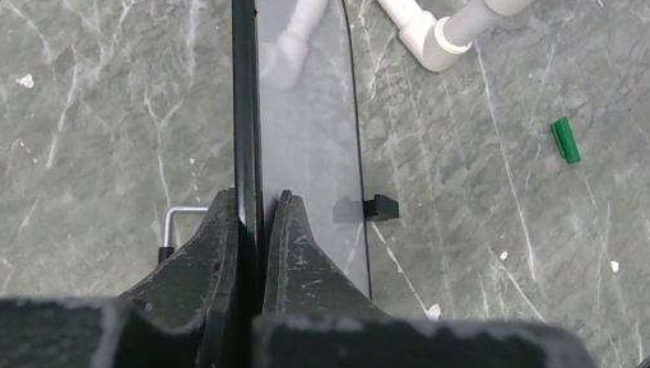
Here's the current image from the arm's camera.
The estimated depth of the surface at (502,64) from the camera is 510 mm.
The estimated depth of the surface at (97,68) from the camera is 407 mm.
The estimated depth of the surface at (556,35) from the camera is 535 mm.
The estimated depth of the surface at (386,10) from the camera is 474 mm.
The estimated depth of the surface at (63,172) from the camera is 385 mm.
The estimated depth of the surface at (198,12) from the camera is 439 mm.
